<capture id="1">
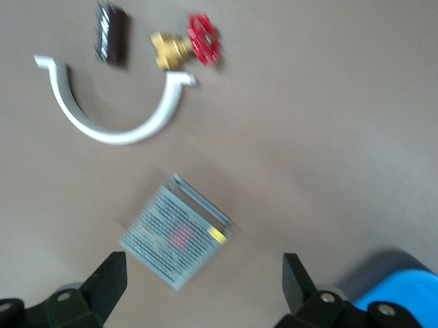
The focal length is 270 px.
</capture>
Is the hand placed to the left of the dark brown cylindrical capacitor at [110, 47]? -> no
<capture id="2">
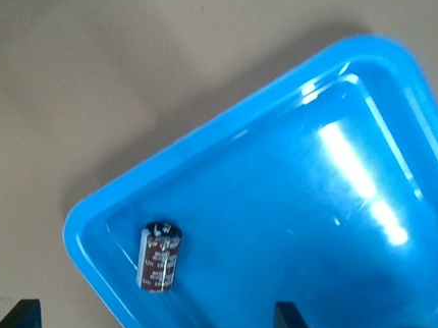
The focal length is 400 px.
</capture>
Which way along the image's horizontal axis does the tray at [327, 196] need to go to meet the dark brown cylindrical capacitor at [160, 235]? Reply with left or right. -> left
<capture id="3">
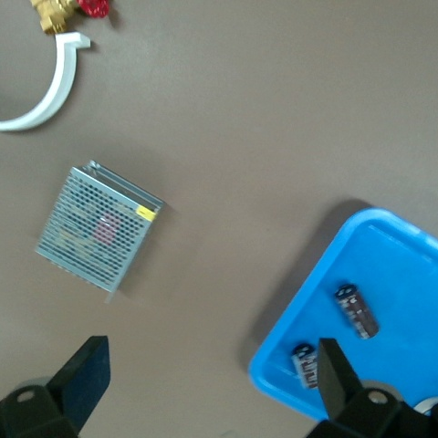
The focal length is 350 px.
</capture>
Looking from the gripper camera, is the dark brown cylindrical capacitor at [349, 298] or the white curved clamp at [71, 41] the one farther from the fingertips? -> white curved clamp
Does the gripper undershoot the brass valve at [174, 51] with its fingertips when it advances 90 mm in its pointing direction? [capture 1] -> yes
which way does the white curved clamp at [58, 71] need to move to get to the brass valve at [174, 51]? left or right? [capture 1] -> right
